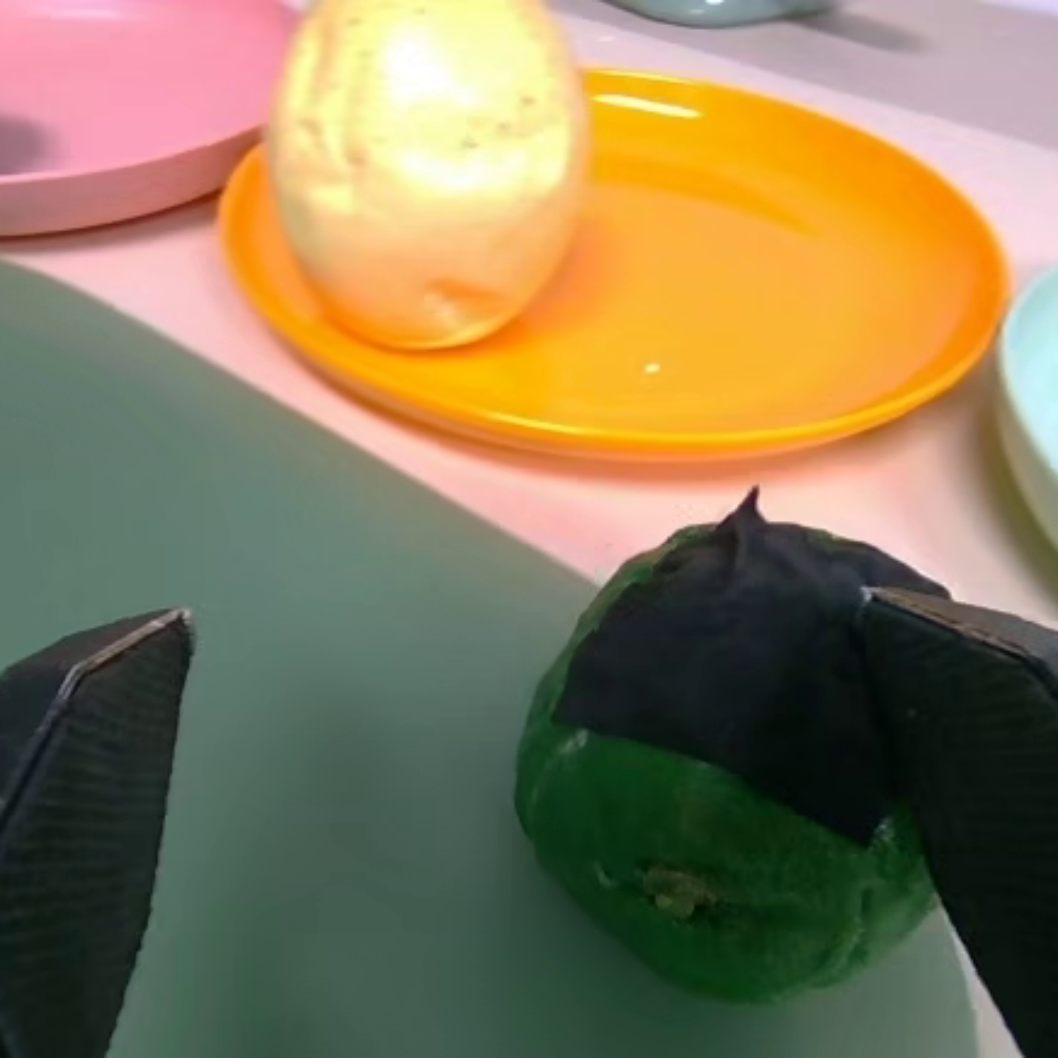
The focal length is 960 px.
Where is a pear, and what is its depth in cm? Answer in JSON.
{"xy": [430, 120], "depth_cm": 18.5}
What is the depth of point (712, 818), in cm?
9.9
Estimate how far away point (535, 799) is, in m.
0.117
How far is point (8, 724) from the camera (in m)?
0.069
